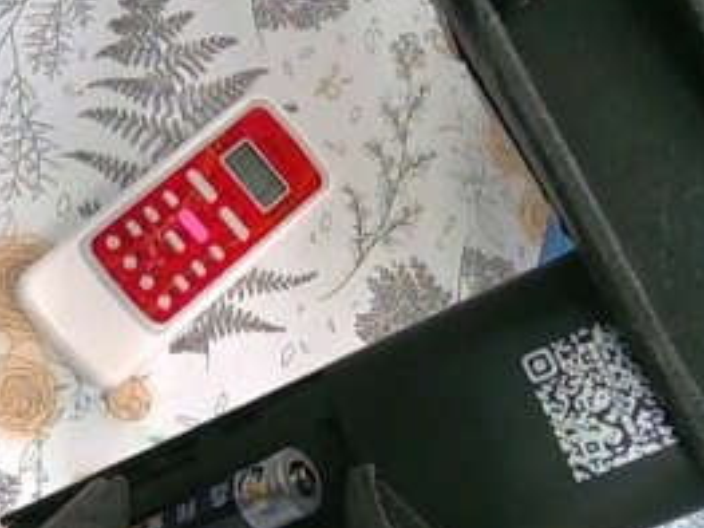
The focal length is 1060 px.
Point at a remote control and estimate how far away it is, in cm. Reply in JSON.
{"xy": [124, 285], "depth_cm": 38.6}
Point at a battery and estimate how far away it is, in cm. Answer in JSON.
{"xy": [274, 494], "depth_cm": 14.9}
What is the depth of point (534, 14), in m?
0.128
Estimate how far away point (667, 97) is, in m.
0.127
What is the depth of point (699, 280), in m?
0.129
